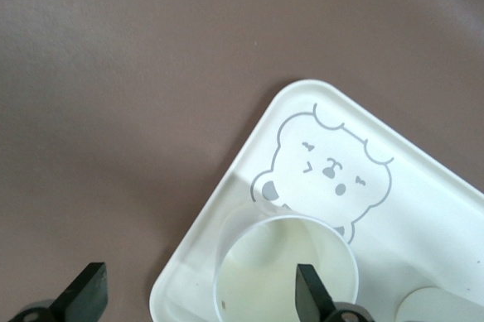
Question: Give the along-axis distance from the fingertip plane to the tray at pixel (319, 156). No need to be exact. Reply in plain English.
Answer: Around 0.09 m forward.

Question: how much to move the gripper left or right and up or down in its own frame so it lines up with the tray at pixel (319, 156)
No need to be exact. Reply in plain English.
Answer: It's 0.09 m right and 0.06 m up.

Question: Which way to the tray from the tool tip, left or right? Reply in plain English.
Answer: Confirmed: right.

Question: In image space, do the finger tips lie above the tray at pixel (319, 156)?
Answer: No.

